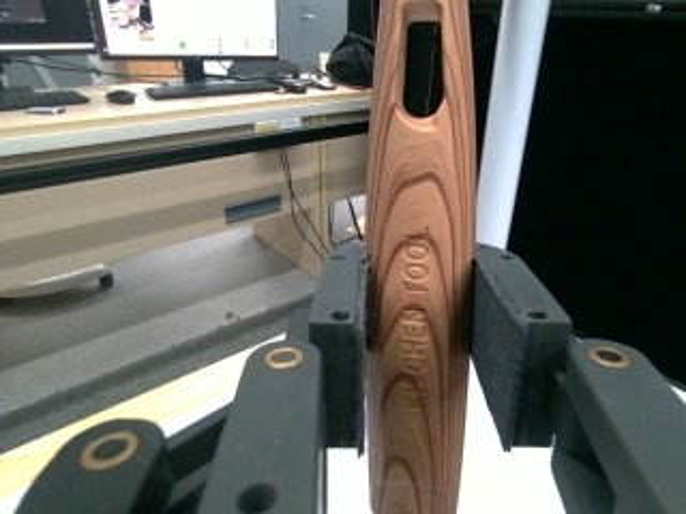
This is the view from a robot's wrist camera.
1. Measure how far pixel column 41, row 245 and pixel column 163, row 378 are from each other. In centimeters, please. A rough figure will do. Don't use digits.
Fifty centimetres
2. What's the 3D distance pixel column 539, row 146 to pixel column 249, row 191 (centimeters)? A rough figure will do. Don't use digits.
Ninety-three centimetres
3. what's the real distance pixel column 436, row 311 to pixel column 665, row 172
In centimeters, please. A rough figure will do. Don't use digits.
One hundred twenty-three centimetres
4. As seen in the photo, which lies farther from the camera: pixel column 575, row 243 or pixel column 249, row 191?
Pixel column 249, row 191
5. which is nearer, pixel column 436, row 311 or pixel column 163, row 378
Pixel column 436, row 311
